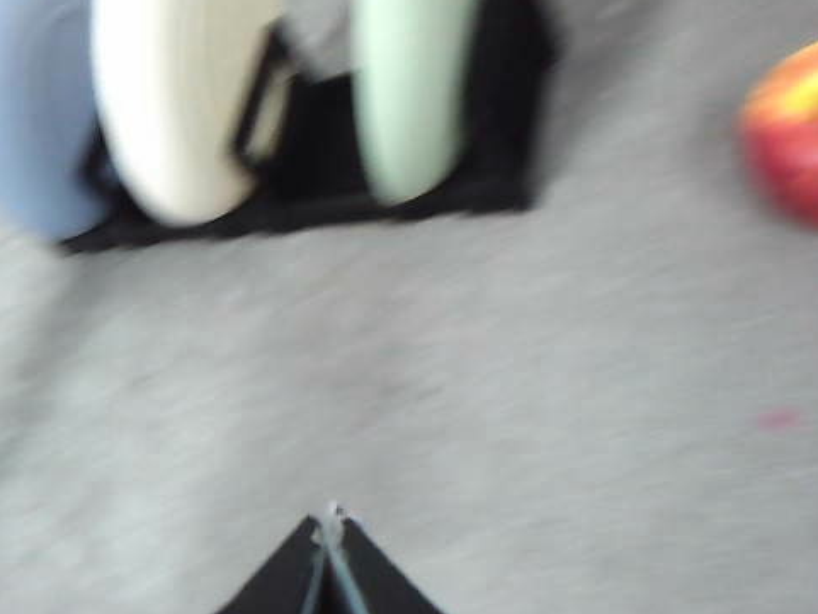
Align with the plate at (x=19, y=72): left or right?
left
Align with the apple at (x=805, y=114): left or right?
right
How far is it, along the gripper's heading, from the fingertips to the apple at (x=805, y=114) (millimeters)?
203mm
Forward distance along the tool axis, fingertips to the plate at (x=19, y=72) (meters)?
0.385m
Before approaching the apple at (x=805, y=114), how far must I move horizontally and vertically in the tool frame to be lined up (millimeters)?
184mm to the right; 62mm up
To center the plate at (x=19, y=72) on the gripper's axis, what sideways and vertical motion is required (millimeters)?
190mm to the left; 79mm up
